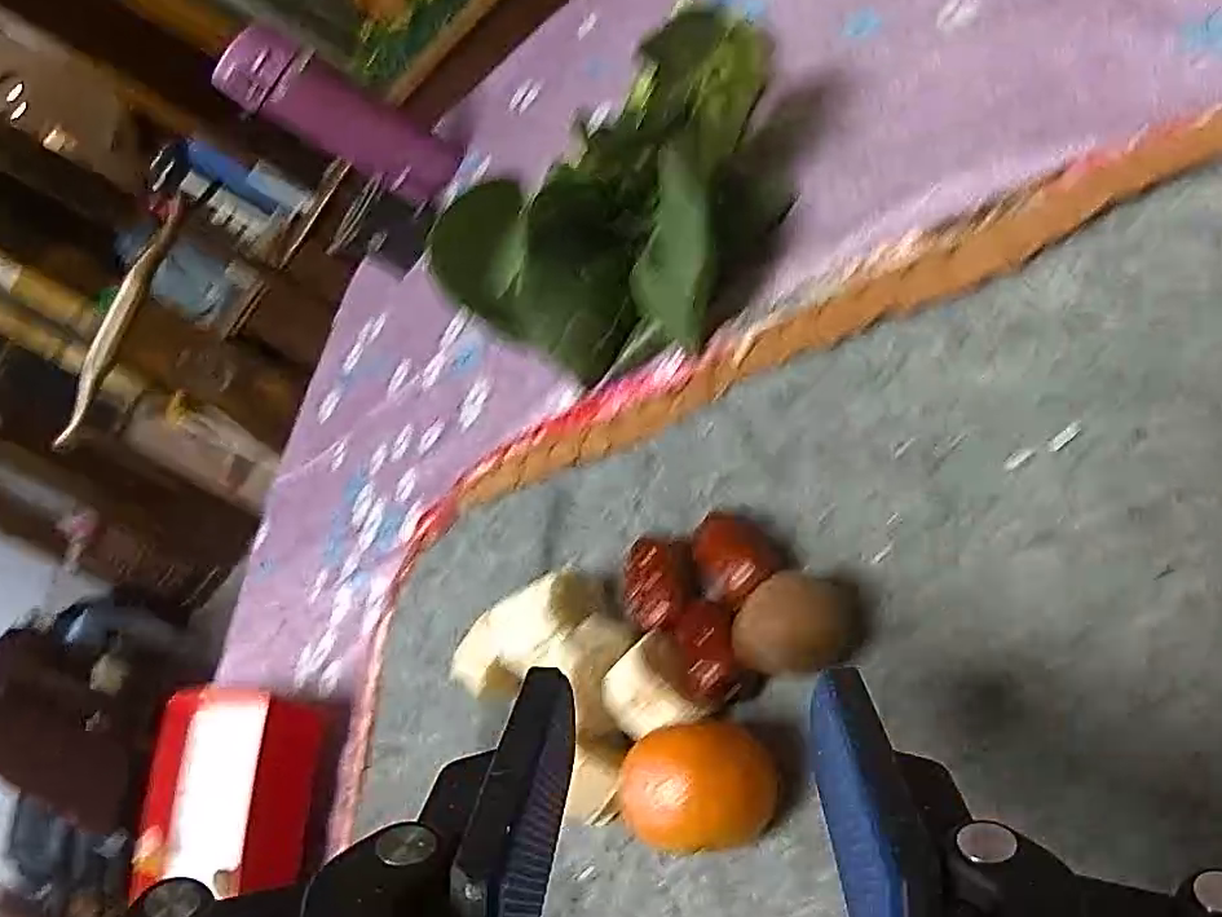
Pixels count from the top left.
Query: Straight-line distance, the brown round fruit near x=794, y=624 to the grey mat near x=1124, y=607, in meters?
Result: 0.069 m
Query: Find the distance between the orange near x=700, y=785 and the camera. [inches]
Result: 6.1 in
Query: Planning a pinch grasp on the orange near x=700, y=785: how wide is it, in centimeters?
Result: 3.6 cm
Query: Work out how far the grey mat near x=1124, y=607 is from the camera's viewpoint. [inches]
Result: 5.3 in
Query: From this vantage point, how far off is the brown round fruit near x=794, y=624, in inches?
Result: 6.6 in
